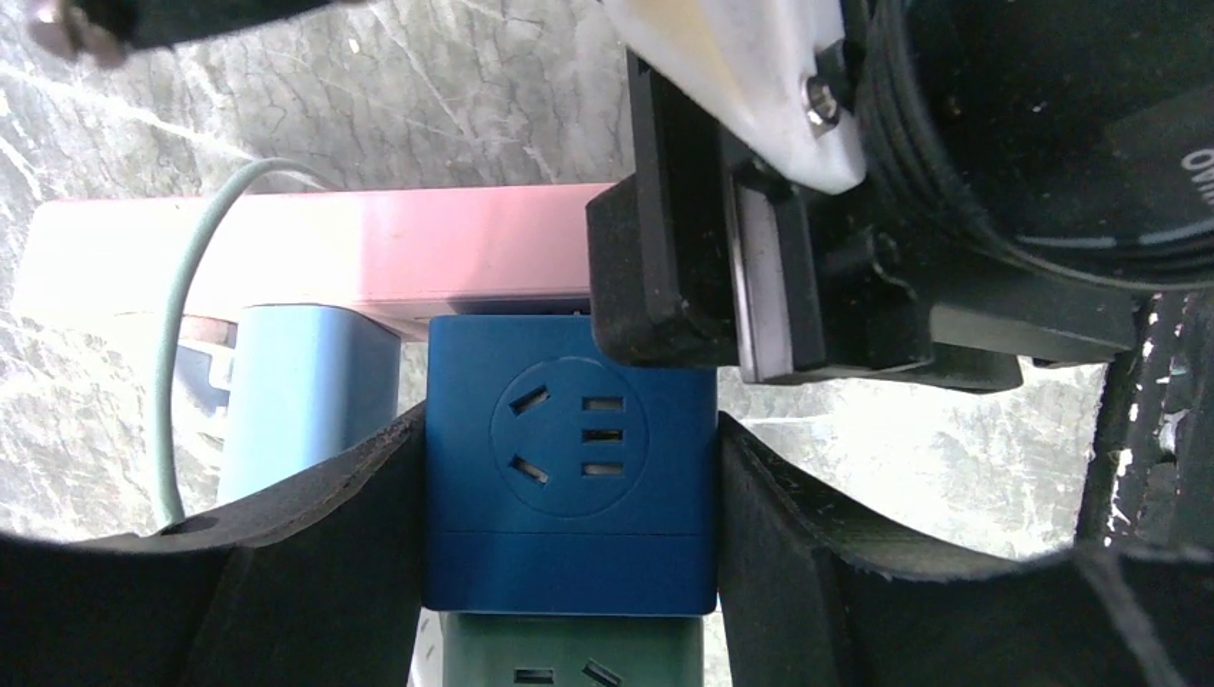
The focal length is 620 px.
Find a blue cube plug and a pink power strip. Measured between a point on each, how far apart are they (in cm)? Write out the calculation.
Blue cube plug: at (570, 437), depth: about 12.0 cm
Pink power strip: at (407, 256), depth: about 14.0 cm
Gap across the image: about 5.4 cm
Depth gap = 14.0 - 12.0 = 2.0 cm
Distance = sqrt(gap across the image^2 + depth gap^2) = sqrt(5.4^2 + 2.0^2) = 5.8 cm
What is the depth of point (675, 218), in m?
0.064
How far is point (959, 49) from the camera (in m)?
0.062
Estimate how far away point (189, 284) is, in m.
0.143
